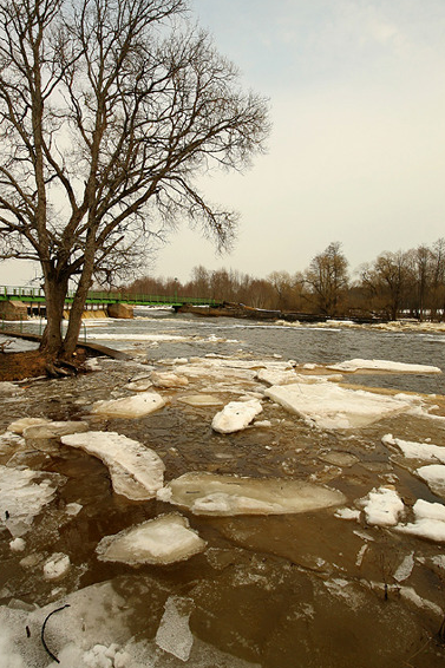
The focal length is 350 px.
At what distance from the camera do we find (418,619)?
2.04m

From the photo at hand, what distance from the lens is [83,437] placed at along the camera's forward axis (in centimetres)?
461

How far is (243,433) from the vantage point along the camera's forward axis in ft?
16.9

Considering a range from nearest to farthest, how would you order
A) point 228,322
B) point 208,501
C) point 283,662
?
point 283,662, point 208,501, point 228,322

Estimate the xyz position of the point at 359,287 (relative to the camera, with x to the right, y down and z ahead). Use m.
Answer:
(26.00, -8.95, 67.25)

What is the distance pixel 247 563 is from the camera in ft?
8.04

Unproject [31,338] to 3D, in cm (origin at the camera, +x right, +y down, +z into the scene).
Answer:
(-918, 18, 1686)

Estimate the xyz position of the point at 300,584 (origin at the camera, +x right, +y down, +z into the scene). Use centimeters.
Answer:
(49, 156, 227)

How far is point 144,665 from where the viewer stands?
5.66 feet

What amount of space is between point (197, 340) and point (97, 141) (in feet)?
41.2

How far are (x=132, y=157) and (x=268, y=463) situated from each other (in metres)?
10.3

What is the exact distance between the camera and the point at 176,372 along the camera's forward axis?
957 cm

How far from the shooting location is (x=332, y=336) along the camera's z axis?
26.7 meters

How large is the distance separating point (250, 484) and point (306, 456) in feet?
3.44

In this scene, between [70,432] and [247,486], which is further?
[70,432]

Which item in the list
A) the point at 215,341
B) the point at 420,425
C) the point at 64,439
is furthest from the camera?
the point at 215,341

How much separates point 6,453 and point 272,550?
3.26 metres

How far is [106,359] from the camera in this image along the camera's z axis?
39.4 ft

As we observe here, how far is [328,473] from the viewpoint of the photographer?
3.87 meters

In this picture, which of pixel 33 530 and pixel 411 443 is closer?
pixel 33 530

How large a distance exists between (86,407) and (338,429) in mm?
4174

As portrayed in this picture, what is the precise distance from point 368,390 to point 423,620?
6.50m

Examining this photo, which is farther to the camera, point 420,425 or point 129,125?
point 129,125
